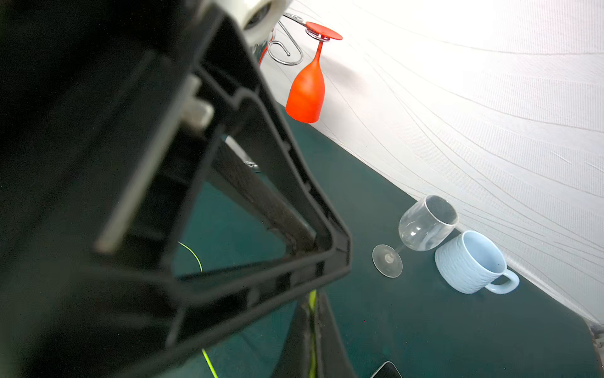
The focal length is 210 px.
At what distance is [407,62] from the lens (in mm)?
471

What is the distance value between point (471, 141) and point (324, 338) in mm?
562

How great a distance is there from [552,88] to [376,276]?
1.442 ft

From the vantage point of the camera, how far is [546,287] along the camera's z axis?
0.531m

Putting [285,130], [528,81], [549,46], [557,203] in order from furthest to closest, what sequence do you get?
[557,203] → [528,81] → [549,46] → [285,130]

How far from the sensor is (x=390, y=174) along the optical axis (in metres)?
0.642

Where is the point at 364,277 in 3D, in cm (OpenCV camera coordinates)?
(12.0, 17.8, 44.2)

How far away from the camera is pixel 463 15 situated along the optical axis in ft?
1.244

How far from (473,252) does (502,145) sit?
22.2 cm

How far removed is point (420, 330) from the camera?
400 millimetres

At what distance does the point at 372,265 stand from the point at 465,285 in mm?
189

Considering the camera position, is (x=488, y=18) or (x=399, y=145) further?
(x=399, y=145)

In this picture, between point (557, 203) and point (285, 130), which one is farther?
point (557, 203)

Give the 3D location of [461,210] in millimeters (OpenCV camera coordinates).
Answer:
(412, 62, 564)

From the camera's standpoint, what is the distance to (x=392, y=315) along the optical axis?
0.405 m

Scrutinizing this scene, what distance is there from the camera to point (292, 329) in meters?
0.076

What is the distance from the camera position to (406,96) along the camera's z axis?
0.507 m

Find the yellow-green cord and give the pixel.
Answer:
(313,300)
